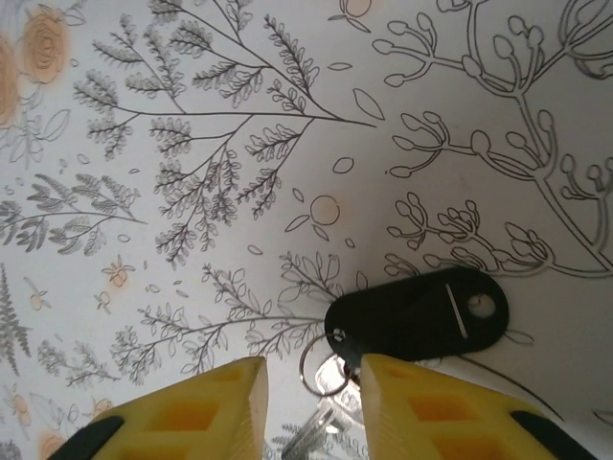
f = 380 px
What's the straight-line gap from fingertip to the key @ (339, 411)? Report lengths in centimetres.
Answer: Something like 3.1 centimeters.
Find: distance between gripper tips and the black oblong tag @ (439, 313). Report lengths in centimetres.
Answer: About 3.6 centimeters.
